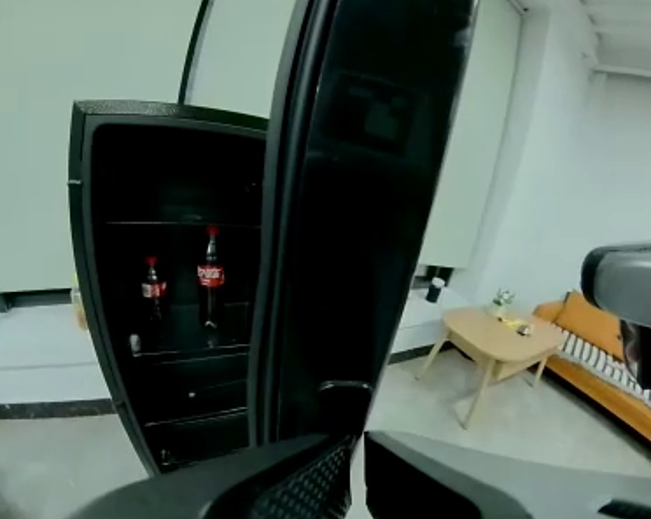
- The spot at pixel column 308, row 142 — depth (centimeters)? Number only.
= 8.2
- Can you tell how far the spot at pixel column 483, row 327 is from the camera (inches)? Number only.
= 46.6
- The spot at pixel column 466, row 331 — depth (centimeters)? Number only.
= 112.7
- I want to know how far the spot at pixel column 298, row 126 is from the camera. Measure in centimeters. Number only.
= 8.2
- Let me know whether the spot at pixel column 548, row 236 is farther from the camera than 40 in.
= Yes
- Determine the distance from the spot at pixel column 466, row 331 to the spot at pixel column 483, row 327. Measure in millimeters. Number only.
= 150
